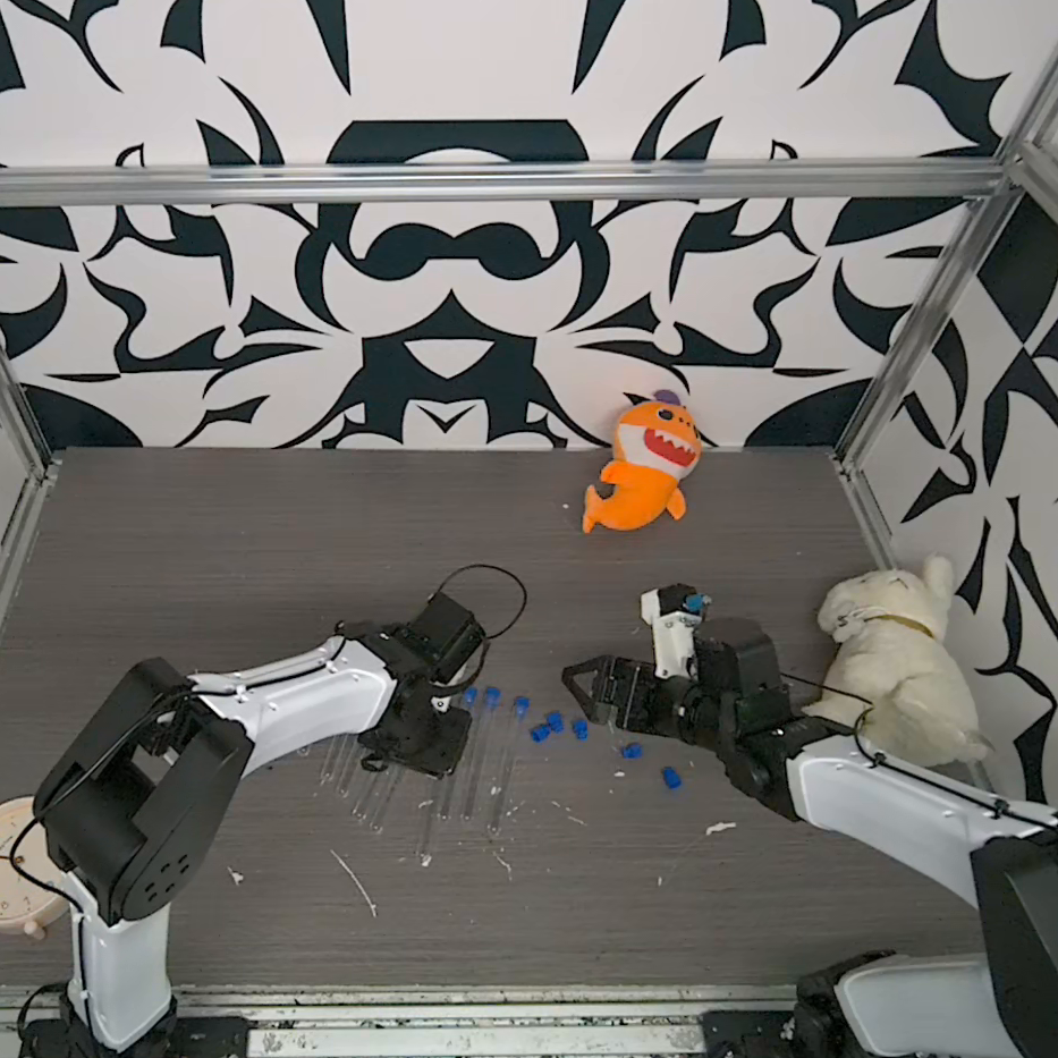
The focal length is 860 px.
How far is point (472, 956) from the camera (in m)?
0.817
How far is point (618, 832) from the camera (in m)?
0.897
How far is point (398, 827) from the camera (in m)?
0.884
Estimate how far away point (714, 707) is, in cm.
75.4
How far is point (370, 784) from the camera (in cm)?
91.3
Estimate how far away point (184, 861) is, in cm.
50.5
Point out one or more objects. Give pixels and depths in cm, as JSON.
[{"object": "orange shark plush toy", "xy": [656, 443], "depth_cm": 114.2}]
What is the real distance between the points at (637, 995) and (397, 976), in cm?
22.6
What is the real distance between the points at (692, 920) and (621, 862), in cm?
8.1
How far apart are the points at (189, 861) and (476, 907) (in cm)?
42.0
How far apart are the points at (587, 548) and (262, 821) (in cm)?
52.9
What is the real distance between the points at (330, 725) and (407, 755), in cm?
25.2
